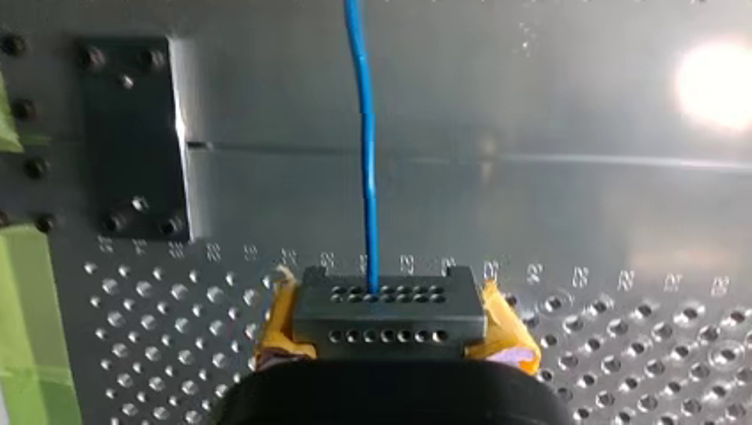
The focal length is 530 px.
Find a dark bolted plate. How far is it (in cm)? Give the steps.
Location: (132, 140)
Edge pixels: (124, 38), (141, 237)
Size in pixels = sqrt((141 - 124)**2 + (237 - 38)**2) = 200 px
Actual size ~ 9.5 cm
Depth = focal length * actual size / size in pixels = 530 * 9.5 / 200 = 25.2 cm
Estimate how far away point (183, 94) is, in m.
0.250
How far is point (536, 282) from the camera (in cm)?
25.1
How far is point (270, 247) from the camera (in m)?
0.268
